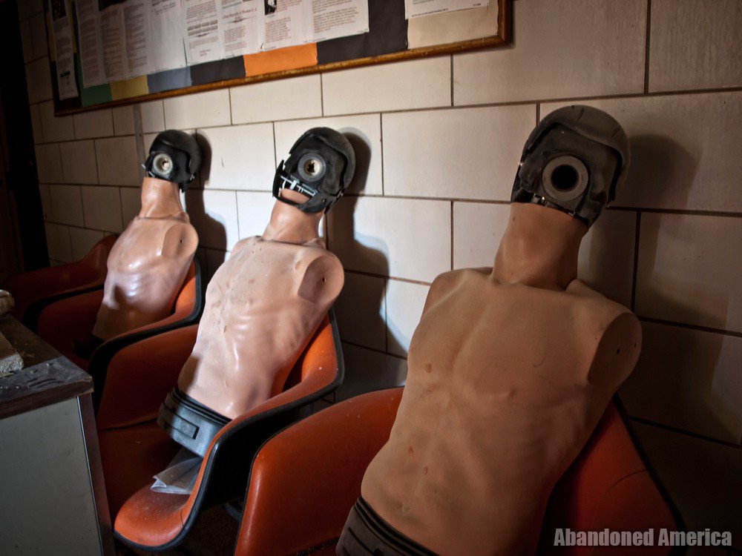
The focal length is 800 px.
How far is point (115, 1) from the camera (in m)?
2.344
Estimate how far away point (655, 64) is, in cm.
129.1
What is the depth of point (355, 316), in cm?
184.7
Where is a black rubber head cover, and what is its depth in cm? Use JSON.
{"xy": [573, 162], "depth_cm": 119.8}
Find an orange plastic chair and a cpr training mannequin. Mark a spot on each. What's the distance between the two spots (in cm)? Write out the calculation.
Orange plastic chair: at (225, 449), depth ≈ 139.2 cm
Cpr training mannequin: at (265, 296), depth ≈ 157.2 cm
Difference across the image ≈ 26.7 cm
Depth difference = 157.2 - 139.2 = 18.0 cm
Distance = √(difference across the image² + depth difference²) = √(26.7² + 18.0²) = 32.2 cm
